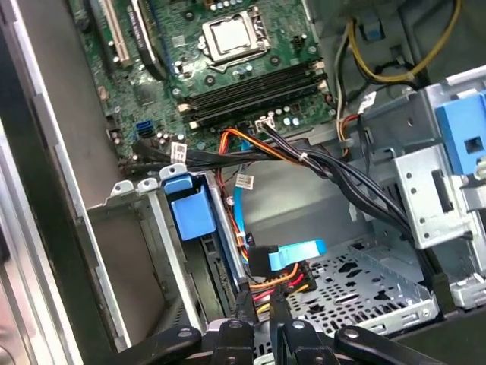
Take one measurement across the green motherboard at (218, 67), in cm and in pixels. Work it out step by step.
Actual size ≈ 24.9 cm
Opposite edges: (94, 80), (320, 57)
Apparent size = √((320 − 94)² + (80 − 57)²) = 227 px
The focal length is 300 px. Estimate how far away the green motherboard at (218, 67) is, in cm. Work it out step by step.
Depth = focal length × actual size / apparent size = 300 × 24.9 / 227 = 32.9 cm
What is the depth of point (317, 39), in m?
0.341
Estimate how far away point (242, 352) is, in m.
0.089
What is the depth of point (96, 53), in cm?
32.4
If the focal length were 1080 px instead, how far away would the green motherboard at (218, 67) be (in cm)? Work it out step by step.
Depth = focal length × actual size / apparent size = 1080 × 24.9 / 227 = 118.5 cm
